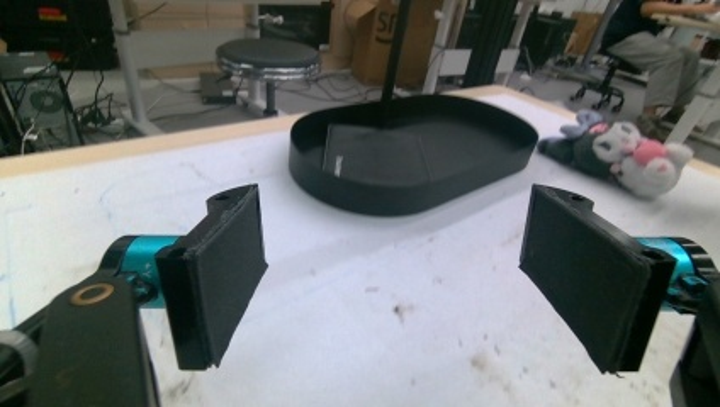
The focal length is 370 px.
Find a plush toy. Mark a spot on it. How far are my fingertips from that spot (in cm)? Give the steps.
Where the fingertips would meet: pixel (391, 228), depth ~ 11.4 cm
Plush toy: pixel (607, 150), depth ~ 38.2 cm
Ahead = object depth - fingertip depth = 38.2 - 11.4 = 26.8 cm
Right of the fingertips ~ 24.8 cm
Down from the fingertips ~ -6.4 cm
Straight-line distance = sqrt(ahead**2 + right**2 + down**2) = sqrt(26.8**2 + 24.8**2 + (-6.4)**2) = 37.1 cm
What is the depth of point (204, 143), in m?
0.36
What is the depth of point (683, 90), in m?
2.48
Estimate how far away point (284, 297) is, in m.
0.21
